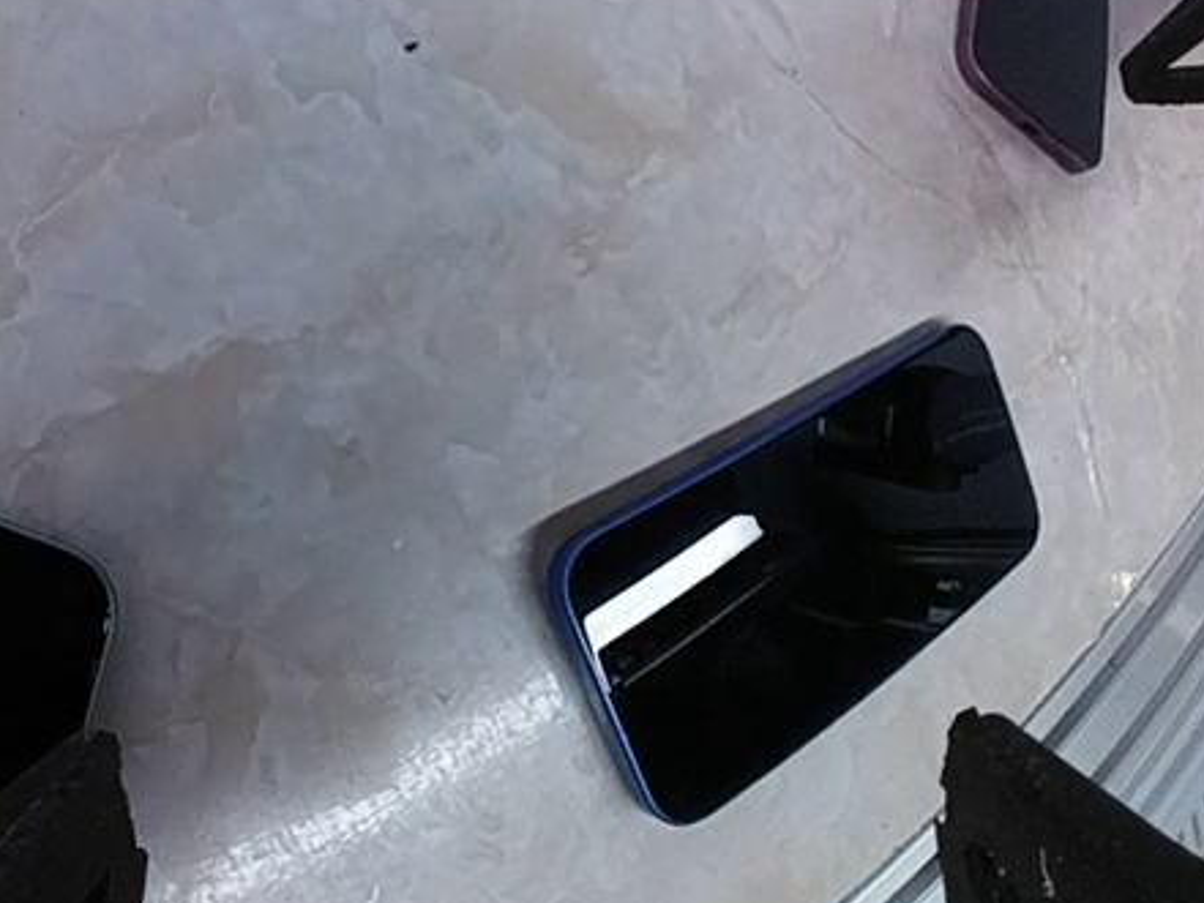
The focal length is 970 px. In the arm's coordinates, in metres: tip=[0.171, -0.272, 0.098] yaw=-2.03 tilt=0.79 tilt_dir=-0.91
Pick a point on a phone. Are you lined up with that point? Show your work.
Phone: at (1033, 25)
Where the gripper would land if lowered straight down: (348, 681)
Offset right in the image ≈ 0.227 m
Offset up in the image ≈ 0.190 m
Image right, in the arm's axes = (cos(yaw), sin(yaw)) = (cos(-2.03), sin(-2.03)) = (-0.443, -0.896)
Image up, in the arm's axes = (-sin(yaw), cos(yaw)) = (0.896, -0.443)
Move = offset right · image right + offset up · image up = 0.227 · (-0.443, -0.896) + 0.190 · (0.896, -0.443) = (0.070, -0.288) m
Target = tip + move = (0.171, -0.272) + (0.070, -0.288) = (0.241, -0.560) m
Length of the move = √(0.070² + (-0.288)²) = 0.296 m
Lined up (within 0.02 m)? 0.296 ≥ 0.02, so no
